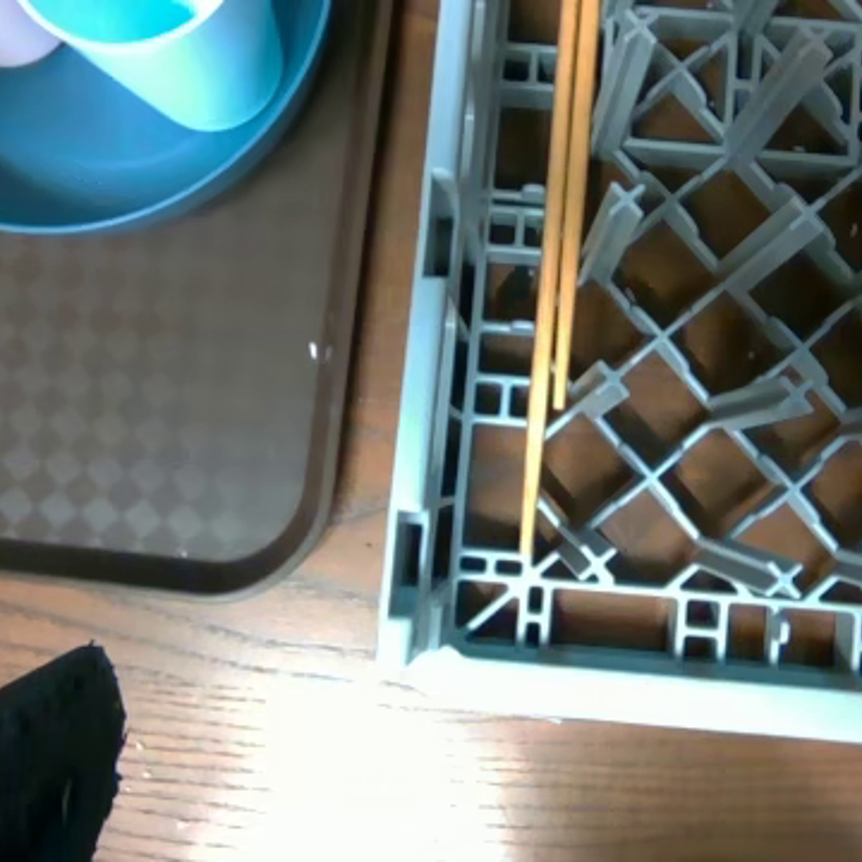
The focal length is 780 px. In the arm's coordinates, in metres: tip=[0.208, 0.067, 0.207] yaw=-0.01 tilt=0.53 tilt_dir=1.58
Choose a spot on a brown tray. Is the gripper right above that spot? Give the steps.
Brown tray: pixel (41, 405)
Where the gripper would land: (497, 572)
Error right in the image ≈ -0.186 m
Error up in the image ≈ 0.064 m
Image right, in the arm's axes = (cos(yaw), sin(yaw)) = (cos(-0.01), sin(-0.01)) = (1.000, -0.010)
Image up, in the arm's axes = (-sin(yaw), cos(yaw)) = (0.010, 1.000)
Move = error right · image right + error up · image up = -0.186 · (1.000, -0.010) + 0.064 · (0.010, 1.000) = (-0.185, 0.066) m
Goal = tip + move = (0.208, 0.067) + (-0.185, 0.066) = (0.023, 0.133) m
Distance to move = √((-0.185)² + 0.066²) = 0.196 m
Lined up (within 0.02 m)? 0.196 ≥ 0.02, so no
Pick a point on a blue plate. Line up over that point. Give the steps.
Blue plate: pixel (29, 147)
Where the gripper would land: (497, 572)
Error right in the image ≈ -0.194 m
Error up in the image ≈ 0.172 m
Image right, in the arm's axes = (cos(yaw), sin(yaw)) = (cos(-0.01), sin(-0.01)) = (1.000, -0.010)
Image up, in the arm's axes = (-sin(yaw), cos(yaw)) = (0.010, 1.000)
Move = error right · image right + error up · image up = -0.194 · (1.000, -0.010) + 0.172 · (0.010, 1.000) = (-0.192, 0.174) m
Goal = tip + move = (0.208, 0.067) + (-0.192, 0.174) = (0.016, 0.241) m
Distance to move = √((-0.192)² + 0.174²) = 0.259 m
Lined up already (within 0.02 m)? 0.259 ≥ 0.02, so no
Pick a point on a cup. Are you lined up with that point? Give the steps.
Cup: pixel (190, 51)
Where the gripper would land: (497, 572)
Error right in the image ≈ -0.100 m
Error up in the image ≈ 0.171 m
Image right, in the arm's axes = (cos(yaw), sin(yaw)) = (cos(-0.01), sin(-0.01)) = (1.000, -0.010)
Image up, in the arm's axes = (-sin(yaw), cos(yaw)) = (0.010, 1.000)
Move = error right · image right + error up · image up = -0.100 · (1.000, -0.010) + 0.171 · (0.010, 1.000) = (-0.098, 0.172) m
Goal = tip + move = (0.208, 0.067) + (-0.098, 0.172) = (0.110, 0.239) m
Distance to move = √((-0.098)² + 0.172²) = 0.198 m
Lined up (within 0.02 m)? 0.198 ≥ 0.02, so no
